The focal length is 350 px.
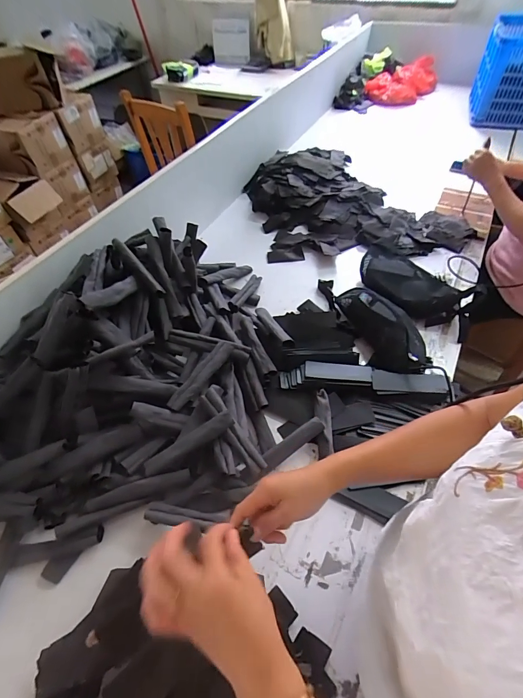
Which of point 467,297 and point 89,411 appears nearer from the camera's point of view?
point 89,411

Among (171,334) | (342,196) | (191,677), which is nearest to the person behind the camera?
(191,677)

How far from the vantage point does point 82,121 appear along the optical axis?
2291 millimetres

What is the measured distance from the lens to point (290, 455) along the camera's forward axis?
2.308 feet

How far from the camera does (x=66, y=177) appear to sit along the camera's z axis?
2.285m

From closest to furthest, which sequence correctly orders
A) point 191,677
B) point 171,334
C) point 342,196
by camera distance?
1. point 191,677
2. point 171,334
3. point 342,196

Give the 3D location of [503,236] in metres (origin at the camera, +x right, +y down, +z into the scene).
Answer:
(0.782, -0.360, 1.145)

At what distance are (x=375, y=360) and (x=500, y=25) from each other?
1.689 m

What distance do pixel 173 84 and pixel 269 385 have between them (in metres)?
2.430

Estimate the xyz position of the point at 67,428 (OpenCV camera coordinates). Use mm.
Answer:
(-376, 154, 681)

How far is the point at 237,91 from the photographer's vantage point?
7.104ft

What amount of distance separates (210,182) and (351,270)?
0.681 meters

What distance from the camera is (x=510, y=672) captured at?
0.596 ft

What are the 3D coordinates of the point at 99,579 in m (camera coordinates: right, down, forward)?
(-0.275, 0.390, 0.589)

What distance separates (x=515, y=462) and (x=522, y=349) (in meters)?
1.707

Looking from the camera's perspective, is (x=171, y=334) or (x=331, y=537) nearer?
(x=331, y=537)

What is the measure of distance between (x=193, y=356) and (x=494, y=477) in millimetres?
642

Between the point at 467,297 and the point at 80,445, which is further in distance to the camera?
the point at 467,297

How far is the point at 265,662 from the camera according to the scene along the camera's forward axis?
29.8 cm

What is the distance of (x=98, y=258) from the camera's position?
30.61 inches

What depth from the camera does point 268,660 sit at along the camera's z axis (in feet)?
0.982

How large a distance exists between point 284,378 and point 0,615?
652 millimetres

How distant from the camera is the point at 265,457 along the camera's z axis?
27.03 inches
